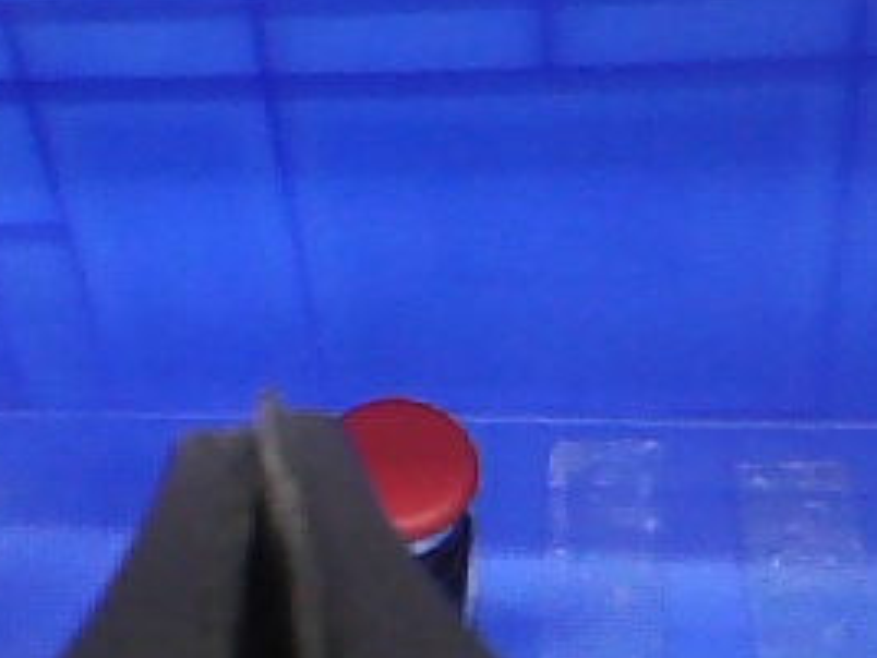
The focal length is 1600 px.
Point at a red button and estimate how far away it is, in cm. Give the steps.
Position in the image: (417, 453)
Endpoints: (393, 401), (452, 525)
Size in pixels = √((452 - 393)² + (525 - 401)²) = 137 px
True size ≈ 3.2 cm
Depth = focal length · true size / size in pixels = 1600 · 3.2 / 137 = 37.4 cm
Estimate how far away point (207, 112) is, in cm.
40.4
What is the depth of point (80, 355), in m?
0.466
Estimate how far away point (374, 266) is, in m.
0.428
